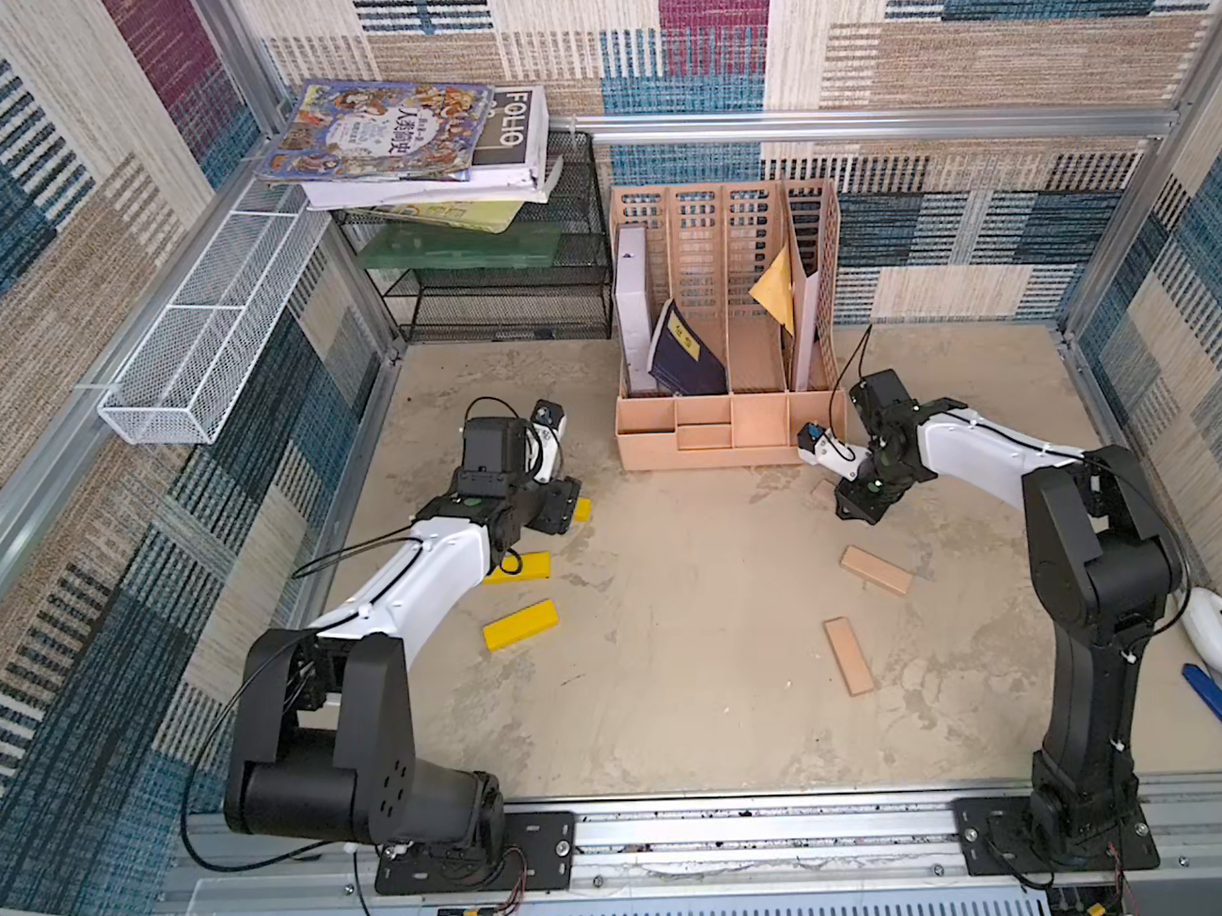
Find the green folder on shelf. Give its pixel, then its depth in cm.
(531, 244), 106.0 cm
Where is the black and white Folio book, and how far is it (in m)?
(511, 165), 0.806 m
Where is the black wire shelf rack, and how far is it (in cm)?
(543, 267), 95.9 cm
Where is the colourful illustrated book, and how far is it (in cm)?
(354, 139), 81.9 cm
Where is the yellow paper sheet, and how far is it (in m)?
(775, 288), 0.923 m
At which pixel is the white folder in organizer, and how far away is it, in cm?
(633, 280), 100.2 cm
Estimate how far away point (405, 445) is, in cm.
109.6
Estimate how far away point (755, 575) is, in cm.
94.5
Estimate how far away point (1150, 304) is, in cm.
105.9
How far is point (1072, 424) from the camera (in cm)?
112.3
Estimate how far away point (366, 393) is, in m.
1.203
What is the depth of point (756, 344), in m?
1.244
